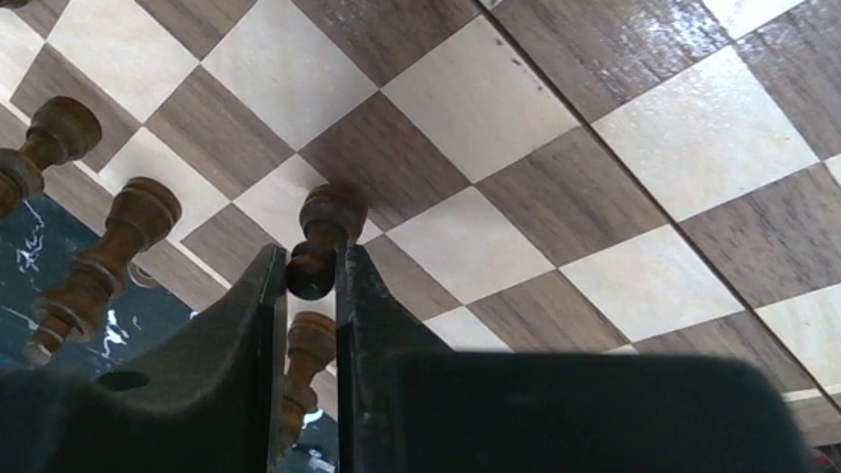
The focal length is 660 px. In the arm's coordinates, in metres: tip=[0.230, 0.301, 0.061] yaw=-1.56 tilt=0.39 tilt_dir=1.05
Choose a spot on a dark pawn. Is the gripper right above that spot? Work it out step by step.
Dark pawn: at (322, 243)
Where the gripper would land: (332, 219)
Error right in the image ≈ 0.002 m
Error up in the image ≈ 0.004 m
Image right, in the arm's axes = (cos(yaw), sin(yaw)) = (cos(-1.56), sin(-1.56)) = (0.011, -1.000)
Image up, in the arm's axes = (-sin(yaw), cos(yaw)) = (1.000, 0.011)
Move = error right × image right + error up × image up = 0.002 × (0.011, -1.000) + 0.004 × (1.000, 0.011) = (0.004, -0.002) m
Target = tip + move = (0.230, 0.301) + (0.004, -0.002) = (0.234, 0.299) m
Distance to move = √(0.004² + (-0.002)²) = 0.004 m
Lined up (within 0.02 m)? 0.004 < 0.02, so yes
